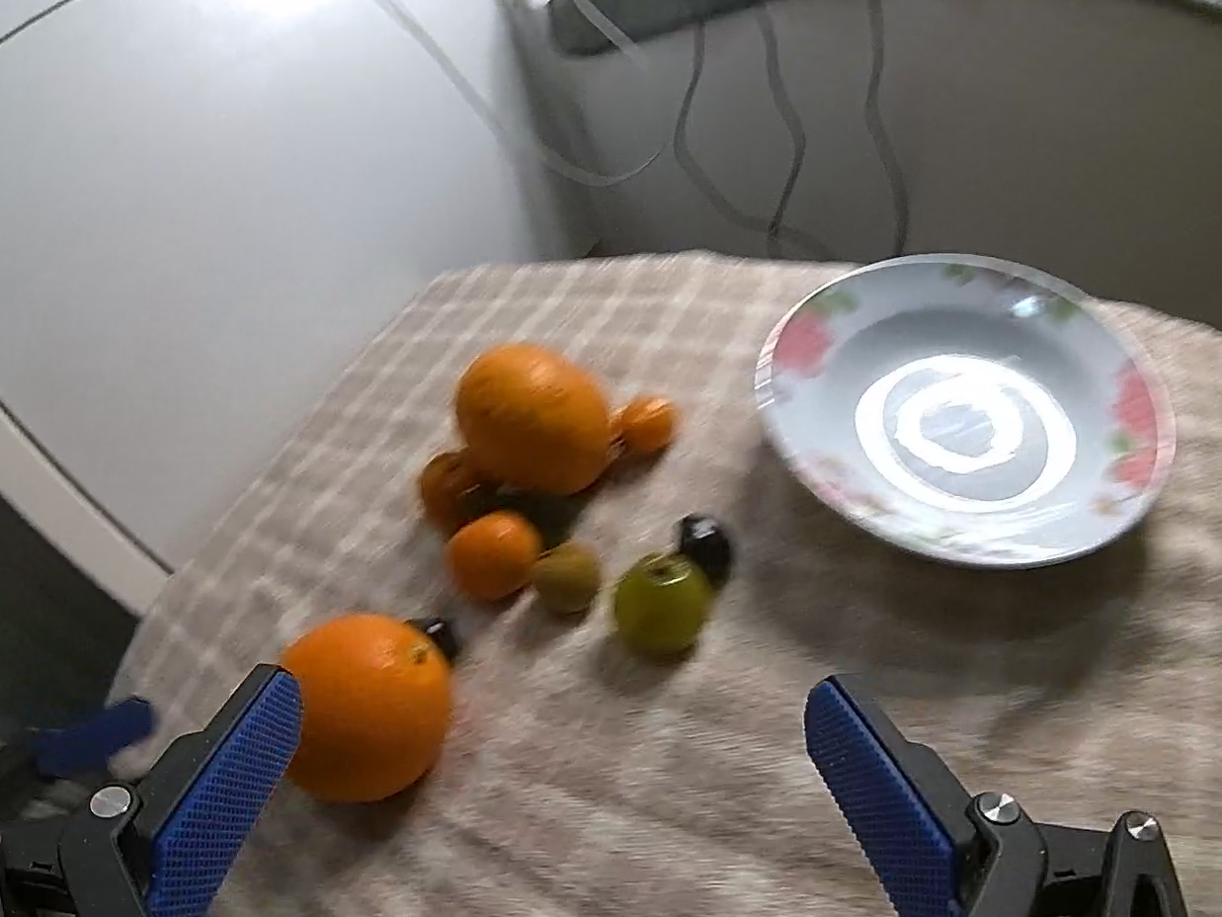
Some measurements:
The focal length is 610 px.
A gripper closing on the green fruit at [663, 597] needs an opening of about 32 millimeters.
From the viewpoint of this photo, the green fruit at [663, 597] is 194 millimeters away.
From the large orange at [377, 687] to the floral white plate at [953, 401] it is 252 millimeters.
